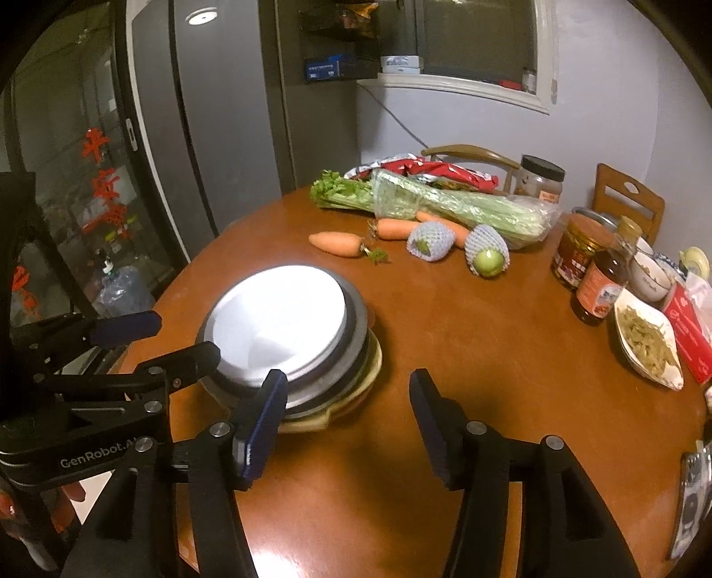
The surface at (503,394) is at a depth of 8.9in.
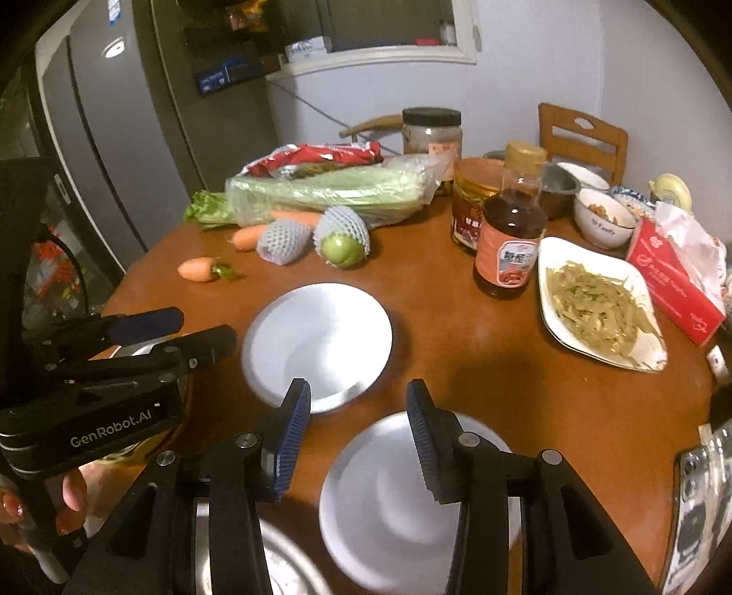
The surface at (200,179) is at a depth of 30.2in.
